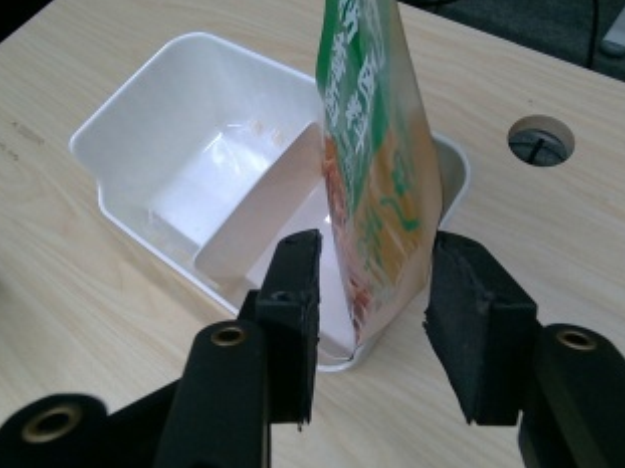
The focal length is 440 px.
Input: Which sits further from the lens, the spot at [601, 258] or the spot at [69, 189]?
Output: The spot at [69, 189]
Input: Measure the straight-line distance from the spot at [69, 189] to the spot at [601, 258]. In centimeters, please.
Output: 43.0cm
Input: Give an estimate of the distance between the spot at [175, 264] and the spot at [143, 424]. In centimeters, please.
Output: 23.2cm
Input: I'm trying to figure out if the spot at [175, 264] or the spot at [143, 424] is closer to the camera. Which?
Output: The spot at [143, 424]
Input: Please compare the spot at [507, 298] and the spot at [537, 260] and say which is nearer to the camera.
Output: The spot at [507, 298]
